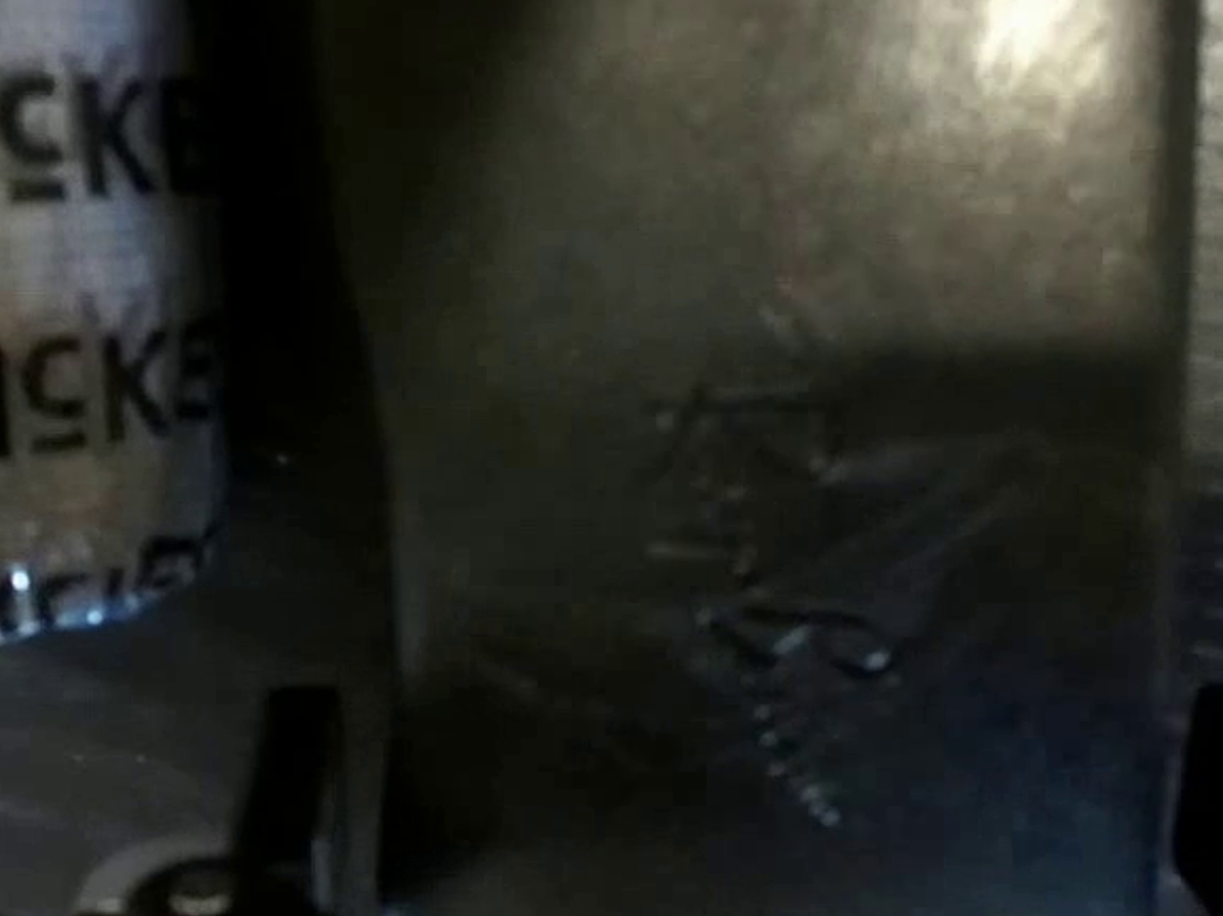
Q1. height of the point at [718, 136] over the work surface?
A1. It's 3.5 cm up.

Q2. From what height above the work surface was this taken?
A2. It's 16.6 cm up.

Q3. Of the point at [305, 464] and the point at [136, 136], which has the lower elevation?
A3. The point at [305, 464] is lower.

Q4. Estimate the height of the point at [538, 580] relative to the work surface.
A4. Its height is 3.4 cm.

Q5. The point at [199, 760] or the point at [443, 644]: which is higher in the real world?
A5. The point at [443, 644] is higher.

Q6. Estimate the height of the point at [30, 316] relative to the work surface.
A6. It's 4.2 cm up.

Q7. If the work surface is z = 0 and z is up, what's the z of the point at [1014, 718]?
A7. It's 3.4 cm up.

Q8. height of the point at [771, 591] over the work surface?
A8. It's 3.4 cm up.

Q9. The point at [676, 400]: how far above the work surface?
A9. It's 3.5 cm up.

